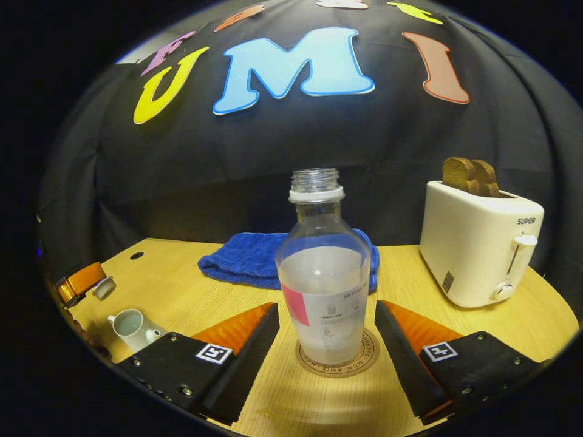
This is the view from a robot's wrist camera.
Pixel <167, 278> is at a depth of 0.34 metres.
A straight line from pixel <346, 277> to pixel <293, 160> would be 0.31 metres long.
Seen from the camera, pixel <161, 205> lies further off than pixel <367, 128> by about 0.22 metres.
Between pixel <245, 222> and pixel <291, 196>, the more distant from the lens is pixel <245, 222>.
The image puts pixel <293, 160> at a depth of 0.35 metres.
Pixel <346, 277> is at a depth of 0.08 metres.
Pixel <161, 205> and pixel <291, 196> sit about 0.59 metres from each other.
